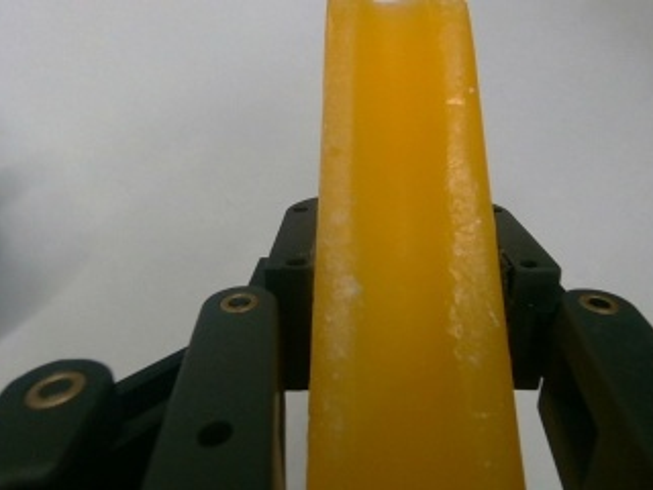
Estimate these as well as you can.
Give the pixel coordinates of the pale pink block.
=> not visible
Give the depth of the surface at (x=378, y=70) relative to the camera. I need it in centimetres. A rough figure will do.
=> 9 centimeters
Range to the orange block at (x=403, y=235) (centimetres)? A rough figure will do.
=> 8 centimeters
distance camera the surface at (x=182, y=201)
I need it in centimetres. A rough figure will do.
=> 23 centimeters
